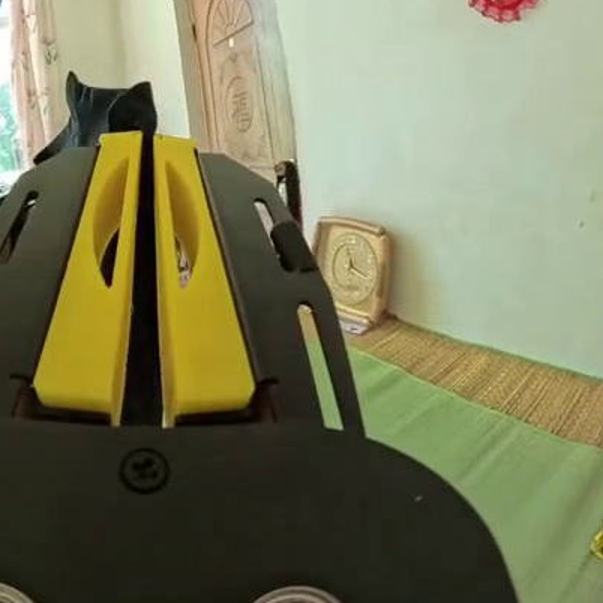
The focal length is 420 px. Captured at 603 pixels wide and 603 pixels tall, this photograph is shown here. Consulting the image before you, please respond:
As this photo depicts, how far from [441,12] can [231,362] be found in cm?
126.3

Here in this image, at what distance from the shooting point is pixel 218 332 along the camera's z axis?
0.074 m

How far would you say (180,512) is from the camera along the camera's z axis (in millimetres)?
52

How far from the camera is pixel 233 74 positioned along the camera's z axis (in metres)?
1.916

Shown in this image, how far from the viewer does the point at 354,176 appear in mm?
1467

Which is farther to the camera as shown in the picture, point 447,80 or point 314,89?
point 314,89

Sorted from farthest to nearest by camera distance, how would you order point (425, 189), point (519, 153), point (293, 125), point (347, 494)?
point (293, 125) → point (425, 189) → point (519, 153) → point (347, 494)

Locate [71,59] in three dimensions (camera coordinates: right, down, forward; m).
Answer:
(-1.684, -1.788, 2.453)

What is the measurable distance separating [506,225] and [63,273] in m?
1.218

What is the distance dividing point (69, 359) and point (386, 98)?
1382mm

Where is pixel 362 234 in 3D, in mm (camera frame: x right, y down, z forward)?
(207, -213, 1450)

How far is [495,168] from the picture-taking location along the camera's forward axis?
1.082m

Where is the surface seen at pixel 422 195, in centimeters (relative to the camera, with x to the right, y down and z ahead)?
(37.9, -29.5, 128.9)

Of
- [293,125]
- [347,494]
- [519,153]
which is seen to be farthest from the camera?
[293,125]

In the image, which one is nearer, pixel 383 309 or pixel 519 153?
pixel 519 153

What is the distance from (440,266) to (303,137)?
725 mm

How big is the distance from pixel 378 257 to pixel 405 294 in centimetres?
15.9

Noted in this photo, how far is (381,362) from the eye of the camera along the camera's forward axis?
1288 millimetres

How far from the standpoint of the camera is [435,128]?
116.8 cm

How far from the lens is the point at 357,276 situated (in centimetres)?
151.1

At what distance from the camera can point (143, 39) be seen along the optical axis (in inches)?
94.72

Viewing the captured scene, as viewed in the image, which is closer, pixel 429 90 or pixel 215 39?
pixel 429 90
